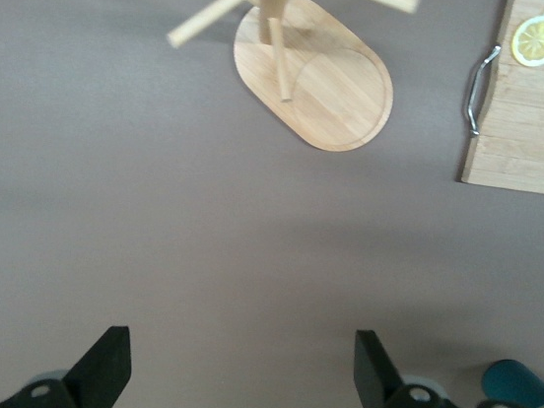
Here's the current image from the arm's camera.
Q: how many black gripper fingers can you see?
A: two
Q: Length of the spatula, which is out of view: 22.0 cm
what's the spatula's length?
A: 22.0 cm
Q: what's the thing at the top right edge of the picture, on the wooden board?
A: a lemon slice
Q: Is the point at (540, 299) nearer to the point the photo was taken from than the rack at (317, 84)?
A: no
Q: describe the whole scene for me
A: Looking down at a plain grey surface with a wooden stand on a rounded base near the top and part of a wooden board with a metal handle and a citrus slice at the upper right. Two black gripper fingers show at the bottom, and a dark teal rounded object sits in the lower right corner. The middle of the surface is empty.
